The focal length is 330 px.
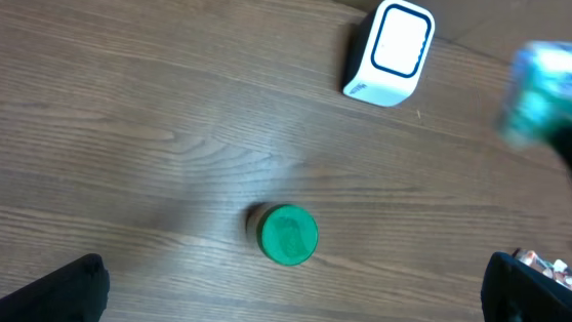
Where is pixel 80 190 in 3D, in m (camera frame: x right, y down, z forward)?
(-0.244, 0.035, 0.383)

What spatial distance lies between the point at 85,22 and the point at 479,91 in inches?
24.21

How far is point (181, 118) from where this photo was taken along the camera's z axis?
427 millimetres

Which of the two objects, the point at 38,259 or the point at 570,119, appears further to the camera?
the point at 38,259

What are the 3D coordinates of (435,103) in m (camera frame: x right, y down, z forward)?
(0.244, -0.095, 0.552)

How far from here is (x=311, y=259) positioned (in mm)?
462

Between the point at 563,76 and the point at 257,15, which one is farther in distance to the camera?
the point at 257,15

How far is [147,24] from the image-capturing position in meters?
0.425

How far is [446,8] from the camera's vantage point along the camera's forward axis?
19.44 inches

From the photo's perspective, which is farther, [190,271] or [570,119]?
[190,271]

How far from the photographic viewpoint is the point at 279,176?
0.460 m

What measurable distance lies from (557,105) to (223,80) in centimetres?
35.3

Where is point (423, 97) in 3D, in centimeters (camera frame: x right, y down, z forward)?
(22.3, -10.2, 54.7)

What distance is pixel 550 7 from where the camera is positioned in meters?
0.458

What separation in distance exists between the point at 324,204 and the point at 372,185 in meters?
0.083

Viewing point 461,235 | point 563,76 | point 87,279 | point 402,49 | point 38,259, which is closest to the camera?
point 87,279

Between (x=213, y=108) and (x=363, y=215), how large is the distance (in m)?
0.263

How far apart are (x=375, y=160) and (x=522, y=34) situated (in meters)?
0.304

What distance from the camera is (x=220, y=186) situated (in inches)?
17.10

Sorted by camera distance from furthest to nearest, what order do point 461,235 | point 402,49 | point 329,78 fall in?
point 461,235
point 329,78
point 402,49

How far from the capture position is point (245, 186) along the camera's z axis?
444 millimetres

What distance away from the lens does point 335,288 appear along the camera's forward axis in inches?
18.47

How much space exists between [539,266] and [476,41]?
388 mm
